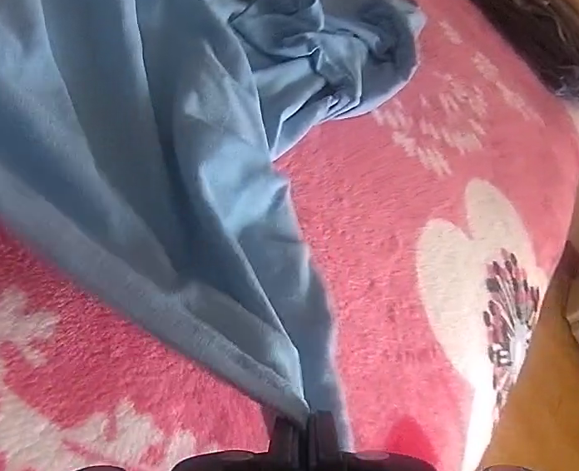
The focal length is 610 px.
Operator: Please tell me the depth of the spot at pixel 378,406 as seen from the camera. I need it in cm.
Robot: 28.3
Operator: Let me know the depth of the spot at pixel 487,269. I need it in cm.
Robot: 41.9
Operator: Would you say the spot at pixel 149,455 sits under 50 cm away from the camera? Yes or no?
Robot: Yes
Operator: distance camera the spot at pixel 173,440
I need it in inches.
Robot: 8.3
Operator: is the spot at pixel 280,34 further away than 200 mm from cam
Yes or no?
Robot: Yes
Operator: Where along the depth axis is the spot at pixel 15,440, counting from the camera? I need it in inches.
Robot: 6.9
